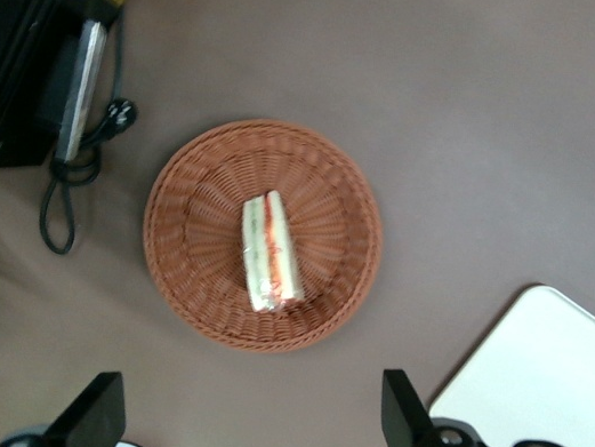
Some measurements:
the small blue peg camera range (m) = Can't see any small blue peg
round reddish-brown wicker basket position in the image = 187,177
